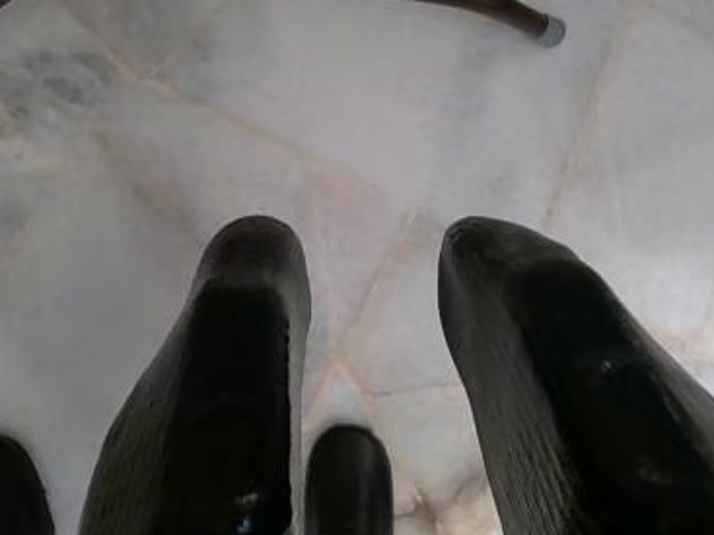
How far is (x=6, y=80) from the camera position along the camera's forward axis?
722 mm

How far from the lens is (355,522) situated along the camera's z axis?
61.9 cm

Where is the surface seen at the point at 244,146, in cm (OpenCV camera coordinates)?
(-10.4, -11.1, 71.0)

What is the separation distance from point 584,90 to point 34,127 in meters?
0.511

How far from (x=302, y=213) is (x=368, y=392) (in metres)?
0.165

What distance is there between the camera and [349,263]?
697 mm

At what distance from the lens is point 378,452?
67.0 centimetres

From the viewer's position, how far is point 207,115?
0.714 m

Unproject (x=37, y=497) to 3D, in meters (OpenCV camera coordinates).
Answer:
(-0.272, 0.195, 0.670)

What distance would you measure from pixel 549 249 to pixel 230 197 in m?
0.637

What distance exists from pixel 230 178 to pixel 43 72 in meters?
0.214

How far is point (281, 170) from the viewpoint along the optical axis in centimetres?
70.8

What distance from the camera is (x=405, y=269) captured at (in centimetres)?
69.6

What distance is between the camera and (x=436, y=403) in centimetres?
68.0

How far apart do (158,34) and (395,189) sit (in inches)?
10.69

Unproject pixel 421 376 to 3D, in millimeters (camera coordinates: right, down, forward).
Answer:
(53, 90, 683)

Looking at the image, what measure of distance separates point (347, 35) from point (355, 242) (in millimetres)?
194

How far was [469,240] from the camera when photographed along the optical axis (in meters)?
0.099
